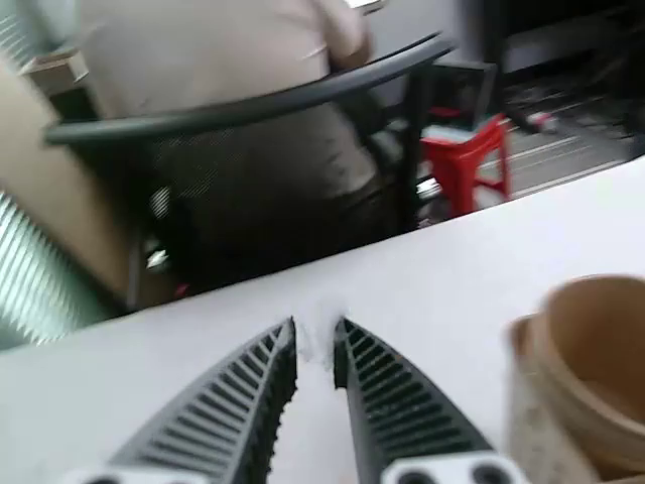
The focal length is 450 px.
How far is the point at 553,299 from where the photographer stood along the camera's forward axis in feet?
0.663

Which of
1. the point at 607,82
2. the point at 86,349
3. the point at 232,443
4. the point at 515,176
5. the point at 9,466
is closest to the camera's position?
the point at 232,443

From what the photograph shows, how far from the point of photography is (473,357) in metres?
0.394

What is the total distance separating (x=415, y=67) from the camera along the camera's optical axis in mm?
532

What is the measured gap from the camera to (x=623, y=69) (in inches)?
80.49

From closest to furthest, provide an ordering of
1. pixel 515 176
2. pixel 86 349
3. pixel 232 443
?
pixel 232 443, pixel 86 349, pixel 515 176

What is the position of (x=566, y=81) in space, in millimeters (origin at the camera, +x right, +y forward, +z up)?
(1235, 2316, 822)

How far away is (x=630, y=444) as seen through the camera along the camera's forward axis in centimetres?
16.9

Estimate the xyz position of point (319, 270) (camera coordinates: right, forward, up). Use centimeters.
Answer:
(-0.4, 51.2, -3.1)

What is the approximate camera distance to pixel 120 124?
507 millimetres

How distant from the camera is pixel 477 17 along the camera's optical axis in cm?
210.3

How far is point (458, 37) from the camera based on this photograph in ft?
6.988

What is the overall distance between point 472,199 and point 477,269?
37.73 inches

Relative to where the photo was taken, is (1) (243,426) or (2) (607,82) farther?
(2) (607,82)

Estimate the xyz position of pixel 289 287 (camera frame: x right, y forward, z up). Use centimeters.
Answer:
(-3.7, 50.0, -4.9)

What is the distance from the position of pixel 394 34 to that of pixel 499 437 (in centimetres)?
201.8

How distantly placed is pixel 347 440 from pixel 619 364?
0.207 meters

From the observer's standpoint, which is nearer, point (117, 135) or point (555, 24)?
point (117, 135)

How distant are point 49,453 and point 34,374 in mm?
105

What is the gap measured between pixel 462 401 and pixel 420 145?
1.347 ft

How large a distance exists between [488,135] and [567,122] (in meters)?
1.022

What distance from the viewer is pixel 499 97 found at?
7.290ft

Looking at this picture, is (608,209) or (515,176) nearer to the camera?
(608,209)
